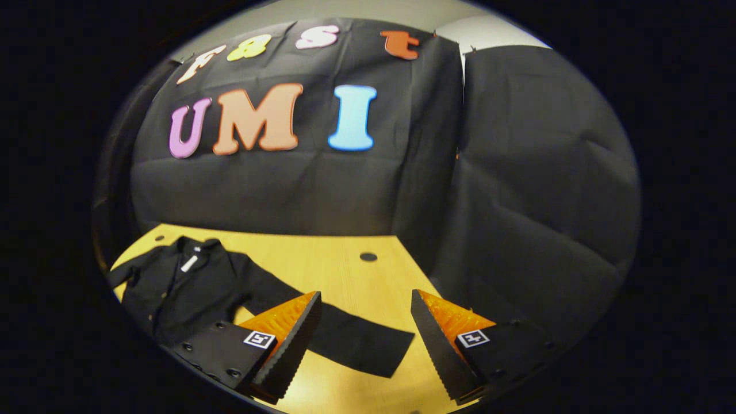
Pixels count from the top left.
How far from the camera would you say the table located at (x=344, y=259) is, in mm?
553 millimetres
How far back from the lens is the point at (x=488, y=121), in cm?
57.2 centimetres
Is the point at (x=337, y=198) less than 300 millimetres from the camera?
no
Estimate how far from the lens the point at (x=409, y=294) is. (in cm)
41.7 centimetres
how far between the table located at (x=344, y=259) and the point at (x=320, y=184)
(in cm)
33.3 centimetres
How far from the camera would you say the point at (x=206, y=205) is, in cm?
58.7 centimetres
